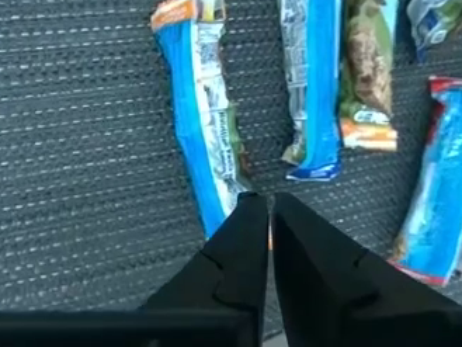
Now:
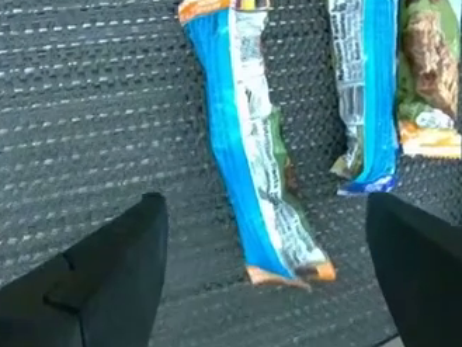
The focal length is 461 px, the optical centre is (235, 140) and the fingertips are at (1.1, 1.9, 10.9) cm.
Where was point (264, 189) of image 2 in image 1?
[219, 171]
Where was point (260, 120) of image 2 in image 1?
[218, 112]
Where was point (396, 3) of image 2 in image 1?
[338, 17]
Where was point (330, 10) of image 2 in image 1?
[282, 21]
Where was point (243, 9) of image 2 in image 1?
[204, 20]
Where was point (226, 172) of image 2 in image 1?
[188, 156]
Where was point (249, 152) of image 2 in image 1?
[207, 139]
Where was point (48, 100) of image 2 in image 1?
[39, 92]
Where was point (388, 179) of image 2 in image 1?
[331, 167]
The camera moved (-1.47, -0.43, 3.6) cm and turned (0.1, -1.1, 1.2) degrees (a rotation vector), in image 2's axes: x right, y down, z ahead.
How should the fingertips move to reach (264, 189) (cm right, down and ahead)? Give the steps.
Same point in image 1: (219, 171)
Lens distortion: small
With the camera's turn undone = (219, 171) rotated by (-0.1, 1.1, -1.2) degrees = (229, 172)
Disparity in x = 229 - 264 = -35 px
Pixels from centre = 229 - 235 = -6 px
Depth = (focal length * move right - pixels from centre * move ahead) / disparity = (461 * (-1.47) - (-6) * 3.6) / (-35) = (-677.67 - (-21.6)) / (-35) = -656.07 / (-35) = 18.7 cm
Right of the camera = (x - centre x) * depth / focal length = (264 - 235) * 18.7 / 461 = 1.2 cm
Down from the camera = (y - centre y) * depth / focal length = (189 - 140) * 18.7 / 461 = 2.0 cm
From the fingertips = (right, down, depth) - fingertips = (1.2, 2.0, 18.7) - (1.1, 1.9, 10.9) = (0.1, 0.1, 7.8) cm
If I closed now, would that point be between the fingertips? no
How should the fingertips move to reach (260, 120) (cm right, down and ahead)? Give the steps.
Same point in image 1: (218, 112)
Lens distortion: small
With the camera's turn undone = (218, 112) rotated by (-0.1, 1.1, -1.2) degrees = (226, 113)
Disparity in x = 226 - 260 = -34 px
Pixels from centre = 226 - 235 = -9 px
Depth = (focal length * move right - pixels from centre * move ahead) / disparity = (461 * (-1.47) - (-9) * 3.6) / (-34) = (-677.67 - (-32.4)) / (-34) = -645.27 / (-34) = 19.0 cm
Right of the camera = (x - centre x) * depth / focal length = (260 - 235) * 19.0 / 461 = 1.0 cm
Down from the camera = (y - centre y) * depth / focal length = (120 - 140) * 19.0 / 461 = -0.8 cm
From the fingertips = (right, down, depth) - fingertips = (1.0, -0.8, 19.0) - (1.1, 1.9, 10.9) = (-0.1, -2.7, 8.1) cm
If I closed now, would that point be between the fingertips? no
